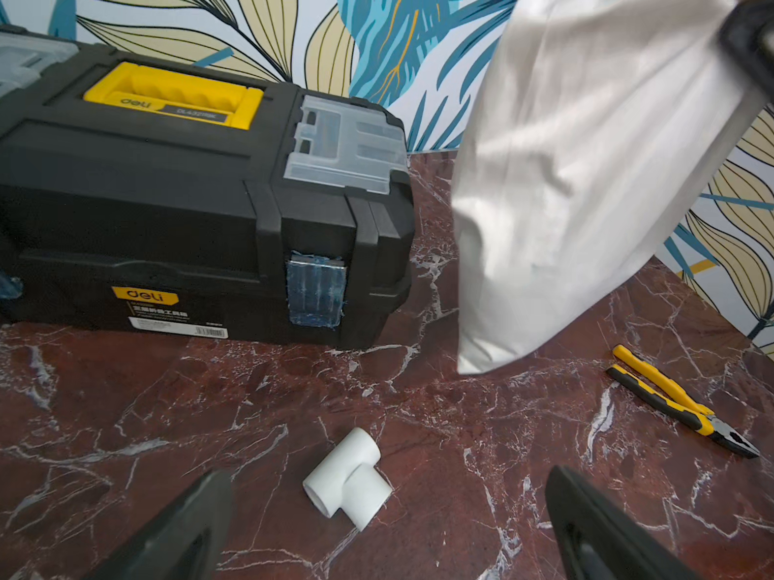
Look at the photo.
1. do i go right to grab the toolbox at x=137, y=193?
no
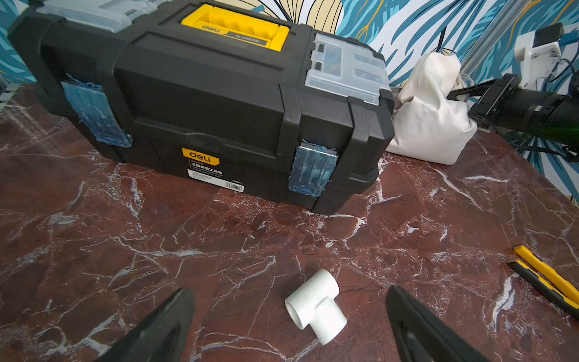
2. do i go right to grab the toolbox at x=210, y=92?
no
